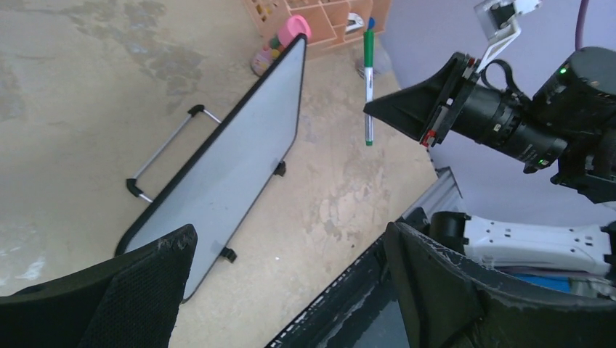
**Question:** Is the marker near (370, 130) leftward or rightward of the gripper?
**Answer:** Right!

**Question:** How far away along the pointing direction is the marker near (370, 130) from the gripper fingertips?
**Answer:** Approximately 237 mm.

